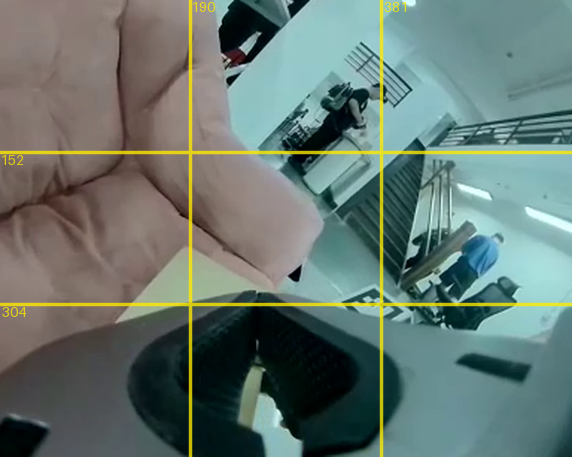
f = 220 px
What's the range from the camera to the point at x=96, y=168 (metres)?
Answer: Around 0.26 m.
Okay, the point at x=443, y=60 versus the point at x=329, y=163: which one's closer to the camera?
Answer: the point at x=329, y=163
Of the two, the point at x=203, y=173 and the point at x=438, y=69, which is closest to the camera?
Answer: Going with the point at x=203, y=173.
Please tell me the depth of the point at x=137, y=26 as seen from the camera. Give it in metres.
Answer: Around 0.22 m.
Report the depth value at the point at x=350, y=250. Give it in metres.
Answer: About 2.78 m from the camera.
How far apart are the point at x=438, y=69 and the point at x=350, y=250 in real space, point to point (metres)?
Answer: roughly 5.63 m
